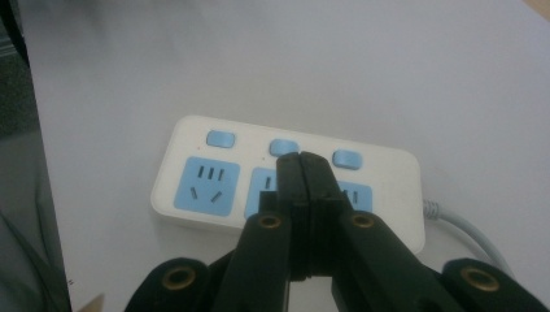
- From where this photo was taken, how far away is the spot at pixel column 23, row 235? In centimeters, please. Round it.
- Maybe 22 cm.
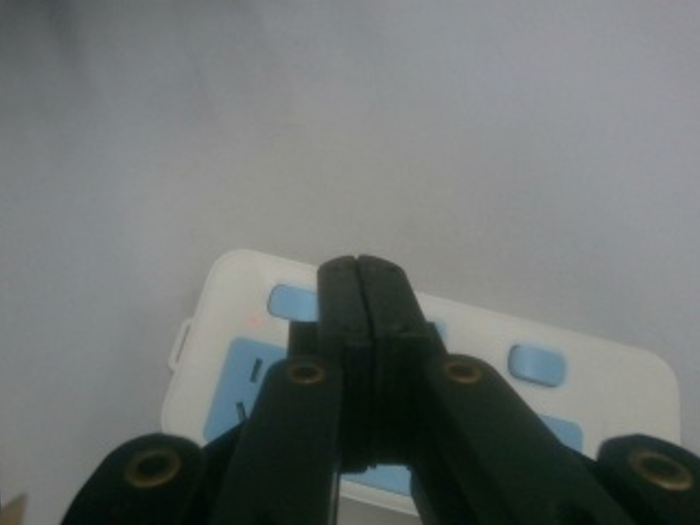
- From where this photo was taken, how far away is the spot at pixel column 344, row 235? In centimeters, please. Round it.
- Maybe 21 cm.
